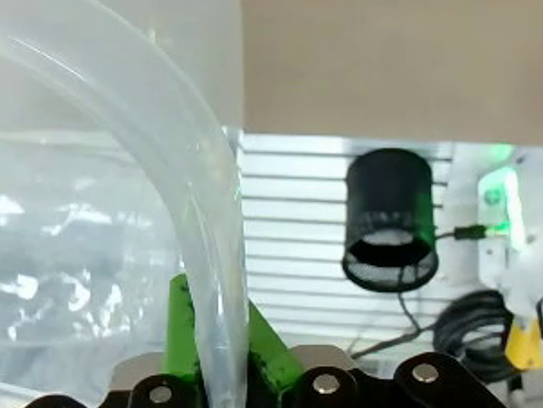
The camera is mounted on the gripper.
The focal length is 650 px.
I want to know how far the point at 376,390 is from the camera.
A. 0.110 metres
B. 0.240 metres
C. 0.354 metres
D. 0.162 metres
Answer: A
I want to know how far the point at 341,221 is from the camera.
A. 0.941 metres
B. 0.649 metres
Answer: B
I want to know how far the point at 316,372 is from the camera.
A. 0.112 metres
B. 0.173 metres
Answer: A
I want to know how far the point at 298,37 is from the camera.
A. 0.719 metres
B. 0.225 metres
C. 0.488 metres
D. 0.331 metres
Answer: D
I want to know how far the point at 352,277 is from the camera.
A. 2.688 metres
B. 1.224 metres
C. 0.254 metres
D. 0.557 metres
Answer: D
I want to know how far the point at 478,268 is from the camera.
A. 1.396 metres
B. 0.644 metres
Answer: B
